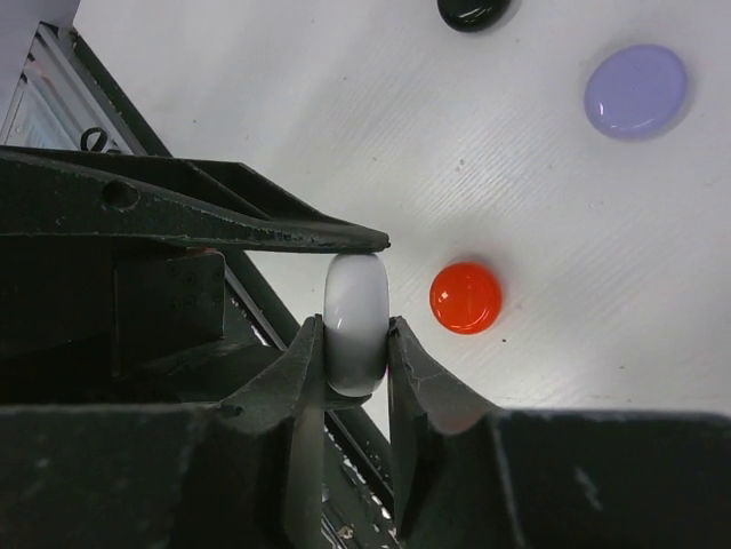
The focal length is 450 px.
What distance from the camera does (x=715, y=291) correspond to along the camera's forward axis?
0.24 meters

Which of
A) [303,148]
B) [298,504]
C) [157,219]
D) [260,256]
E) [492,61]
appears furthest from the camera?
[260,256]

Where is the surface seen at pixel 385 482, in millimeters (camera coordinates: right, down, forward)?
(17, 169, 364)

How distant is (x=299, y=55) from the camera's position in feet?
1.18

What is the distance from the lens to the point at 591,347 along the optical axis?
0.28 m

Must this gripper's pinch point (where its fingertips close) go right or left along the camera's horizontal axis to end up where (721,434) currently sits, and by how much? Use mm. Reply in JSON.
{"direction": "right", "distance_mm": 29}

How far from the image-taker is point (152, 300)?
0.16 meters

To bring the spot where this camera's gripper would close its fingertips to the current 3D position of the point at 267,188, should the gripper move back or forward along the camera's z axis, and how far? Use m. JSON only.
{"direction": "forward", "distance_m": 0.021}

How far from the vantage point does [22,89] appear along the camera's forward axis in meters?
0.57

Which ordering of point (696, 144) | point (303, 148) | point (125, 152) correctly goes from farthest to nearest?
point (125, 152) > point (303, 148) > point (696, 144)

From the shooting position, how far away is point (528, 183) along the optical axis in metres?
0.28

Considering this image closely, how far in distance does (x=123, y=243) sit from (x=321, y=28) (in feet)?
0.90

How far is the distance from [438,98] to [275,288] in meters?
0.21

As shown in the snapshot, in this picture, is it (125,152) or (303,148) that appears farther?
(125,152)

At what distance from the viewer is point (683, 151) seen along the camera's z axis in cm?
24.4

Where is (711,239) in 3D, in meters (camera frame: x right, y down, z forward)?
(0.190, -0.020, 0.242)

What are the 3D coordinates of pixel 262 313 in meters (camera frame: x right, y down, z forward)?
(-0.094, 0.035, 0.408)

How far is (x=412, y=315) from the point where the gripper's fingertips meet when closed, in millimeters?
188

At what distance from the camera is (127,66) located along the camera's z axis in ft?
1.52

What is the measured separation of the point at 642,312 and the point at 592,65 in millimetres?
149

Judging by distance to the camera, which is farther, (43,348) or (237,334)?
(237,334)

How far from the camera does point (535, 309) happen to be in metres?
0.29

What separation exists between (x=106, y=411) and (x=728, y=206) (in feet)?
0.98

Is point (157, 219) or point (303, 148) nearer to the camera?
point (157, 219)

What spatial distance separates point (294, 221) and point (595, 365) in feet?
0.72

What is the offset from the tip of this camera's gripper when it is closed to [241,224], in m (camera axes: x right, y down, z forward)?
(-0.035, -0.032, -0.018)

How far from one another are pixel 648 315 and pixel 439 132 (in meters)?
0.18
